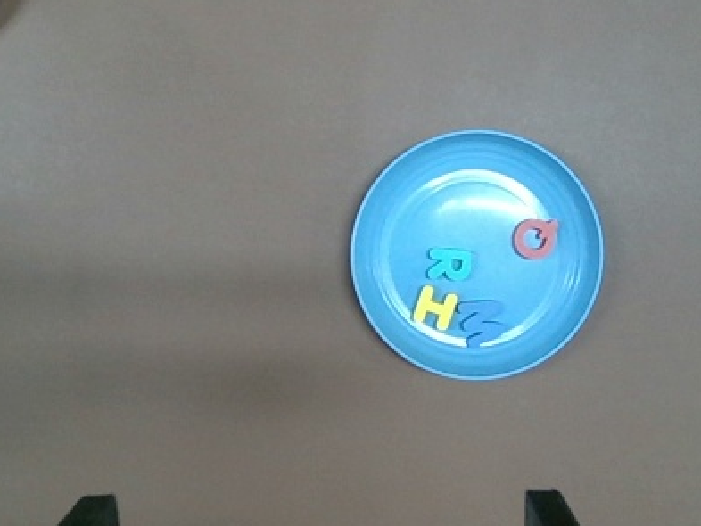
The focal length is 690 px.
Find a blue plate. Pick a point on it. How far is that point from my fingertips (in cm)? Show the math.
Where the fingertips would meet: pixel (323, 501), depth: about 16.4 cm
Blue plate: pixel (478, 238), depth: about 55.9 cm
Forward = object depth - fingertip depth = 55.9 - 16.4 = 39.5 cm
Right of the fingertips: about 9.9 cm
Down from the fingertips: about -7.0 cm
Straight-line distance = sqrt(forward^2 + right^2 + down^2) = sqrt(39.5^2 + 9.9^2 + (-7.0)^2) = 41.3 cm
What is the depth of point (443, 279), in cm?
56.2
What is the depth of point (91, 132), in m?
0.575
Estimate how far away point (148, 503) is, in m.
0.595
